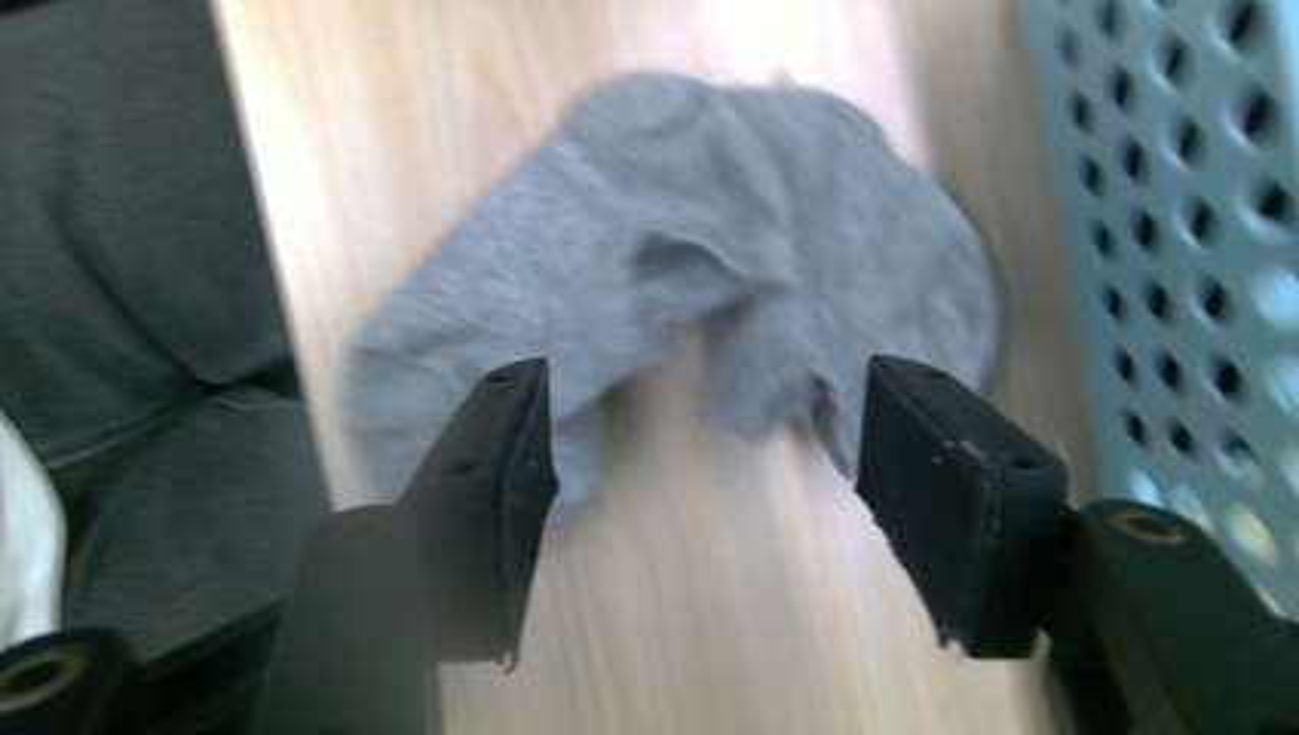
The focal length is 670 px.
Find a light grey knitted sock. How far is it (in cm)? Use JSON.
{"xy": [715, 206], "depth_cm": 16.6}
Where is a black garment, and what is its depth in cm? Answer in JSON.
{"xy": [142, 326], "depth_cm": 29.3}
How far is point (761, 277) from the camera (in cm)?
16.3
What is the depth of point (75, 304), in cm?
27.7
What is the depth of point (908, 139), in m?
0.178
